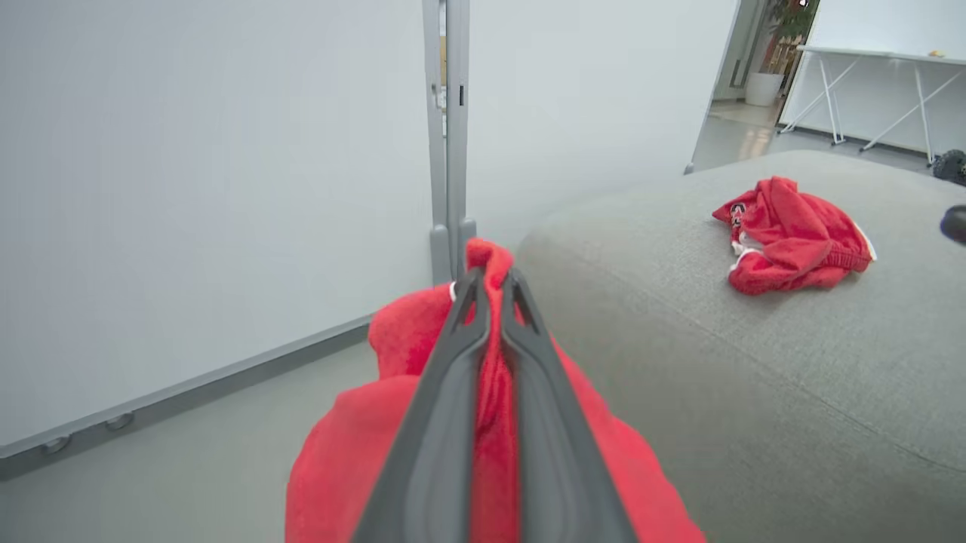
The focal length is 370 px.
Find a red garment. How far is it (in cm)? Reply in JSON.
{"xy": [800, 243], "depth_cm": 34.0}
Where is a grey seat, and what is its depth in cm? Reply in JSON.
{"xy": [789, 391], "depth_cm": 30.9}
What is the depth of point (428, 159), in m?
0.679
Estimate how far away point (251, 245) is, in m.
0.557
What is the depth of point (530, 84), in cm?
74.2
